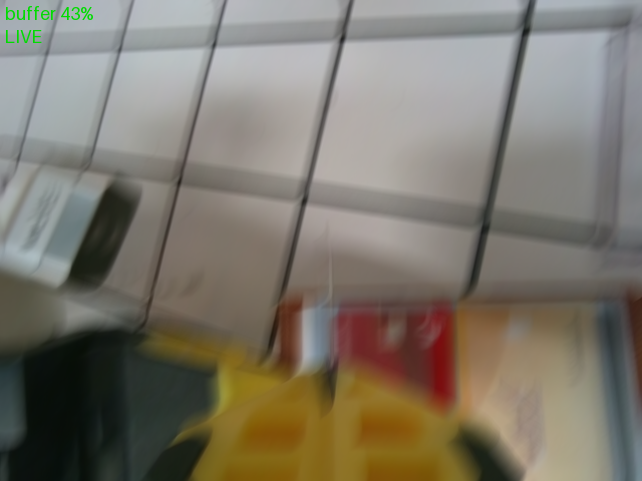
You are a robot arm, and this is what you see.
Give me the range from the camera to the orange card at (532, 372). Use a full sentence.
The orange card at (532, 372) lies at roughly 16.3 centimeters from the camera.
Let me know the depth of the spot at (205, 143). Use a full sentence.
The spot at (205, 143) appears at a camera distance of 26.9 centimeters.
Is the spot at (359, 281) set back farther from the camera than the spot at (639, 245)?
yep
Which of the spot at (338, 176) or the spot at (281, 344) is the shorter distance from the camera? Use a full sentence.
In the depth comparison of the spot at (338, 176) and the spot at (281, 344), the closer one is the spot at (281, 344).
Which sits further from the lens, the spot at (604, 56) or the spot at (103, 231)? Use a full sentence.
In this photo, of the spot at (103, 231) and the spot at (604, 56), the more distant one is the spot at (604, 56).
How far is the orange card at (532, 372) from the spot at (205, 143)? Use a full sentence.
Between the orange card at (532, 372) and the spot at (205, 143), the distance is 23.1 centimeters.
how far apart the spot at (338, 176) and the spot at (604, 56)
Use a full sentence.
As the crow flies, the spot at (338, 176) to the spot at (604, 56) is 13.6 centimeters.
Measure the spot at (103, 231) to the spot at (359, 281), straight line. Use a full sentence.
distance from the spot at (103, 231) to the spot at (359, 281) is roughly 12.3 centimeters
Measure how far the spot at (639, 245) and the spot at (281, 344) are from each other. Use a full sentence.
The spot at (281, 344) lies at a distance from the spot at (639, 245) of about 15.6 centimeters.
